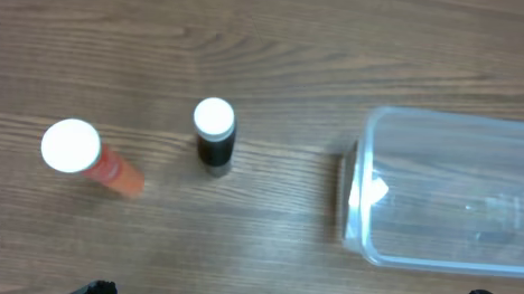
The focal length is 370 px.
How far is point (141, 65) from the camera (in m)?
0.380
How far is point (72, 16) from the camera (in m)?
0.380
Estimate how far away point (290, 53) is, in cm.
40.8
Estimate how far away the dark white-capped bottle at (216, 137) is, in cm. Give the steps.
Actual size ≈ 2.7 cm
Edges: (198, 137), (234, 137)
Apparent size = 234 - 198 = 36 px
Distance from the camera = focal length * actual size / apparent size = 370 * 2.7 / 36 = 27.8 cm
